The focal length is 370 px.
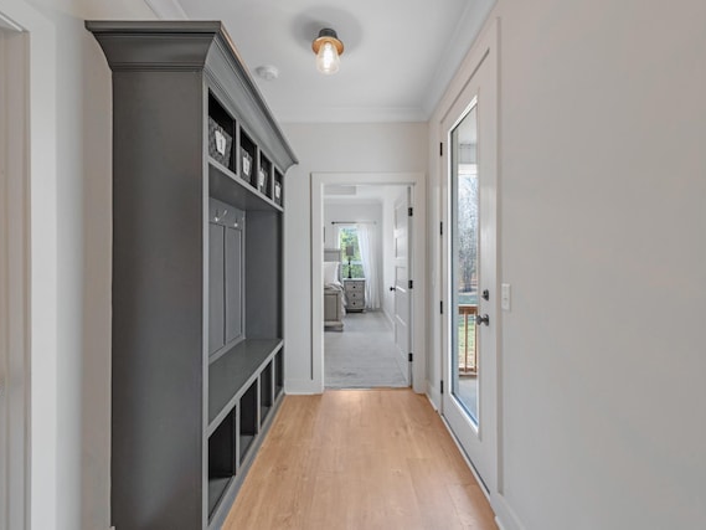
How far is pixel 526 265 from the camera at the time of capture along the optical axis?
1499 mm

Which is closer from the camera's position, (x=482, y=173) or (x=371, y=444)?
(x=482, y=173)

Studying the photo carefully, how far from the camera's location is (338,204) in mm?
8608

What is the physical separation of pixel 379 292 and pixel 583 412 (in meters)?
7.57

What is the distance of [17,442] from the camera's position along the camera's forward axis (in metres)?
1.15

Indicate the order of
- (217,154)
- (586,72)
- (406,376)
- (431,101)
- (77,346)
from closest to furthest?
(586,72)
(77,346)
(217,154)
(431,101)
(406,376)

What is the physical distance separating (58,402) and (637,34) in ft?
6.80

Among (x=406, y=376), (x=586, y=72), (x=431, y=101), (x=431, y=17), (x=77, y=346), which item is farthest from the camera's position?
(x=406, y=376)

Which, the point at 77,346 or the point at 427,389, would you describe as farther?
the point at 427,389

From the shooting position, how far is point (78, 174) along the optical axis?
4.59 ft

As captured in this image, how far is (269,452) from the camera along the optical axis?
2349 mm

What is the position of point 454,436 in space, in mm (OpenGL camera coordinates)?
(685, -1152, -2511)

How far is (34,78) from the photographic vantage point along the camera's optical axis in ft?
3.88

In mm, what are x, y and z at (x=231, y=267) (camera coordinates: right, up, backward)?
(-872, -18, -2672)

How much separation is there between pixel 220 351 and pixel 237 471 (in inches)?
30.0

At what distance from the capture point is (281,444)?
8.03 ft

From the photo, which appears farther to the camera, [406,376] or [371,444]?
[406,376]

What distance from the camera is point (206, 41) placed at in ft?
4.56

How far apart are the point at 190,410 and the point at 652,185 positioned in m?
1.63

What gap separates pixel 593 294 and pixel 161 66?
5.63ft

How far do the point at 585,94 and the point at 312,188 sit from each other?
2514 mm

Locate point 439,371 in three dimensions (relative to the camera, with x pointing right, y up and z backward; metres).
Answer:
(0.70, -0.86, -3.00)

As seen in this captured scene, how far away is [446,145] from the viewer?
2820 millimetres
